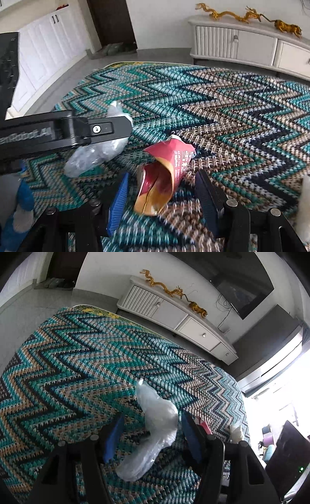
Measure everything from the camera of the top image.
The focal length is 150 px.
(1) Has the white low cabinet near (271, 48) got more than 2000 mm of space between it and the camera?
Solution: No
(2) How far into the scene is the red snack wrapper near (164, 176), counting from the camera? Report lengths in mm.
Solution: Approx. 119 mm
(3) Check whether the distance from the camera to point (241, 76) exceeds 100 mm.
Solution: Yes
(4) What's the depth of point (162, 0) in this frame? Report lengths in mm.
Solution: Approx. 979 mm
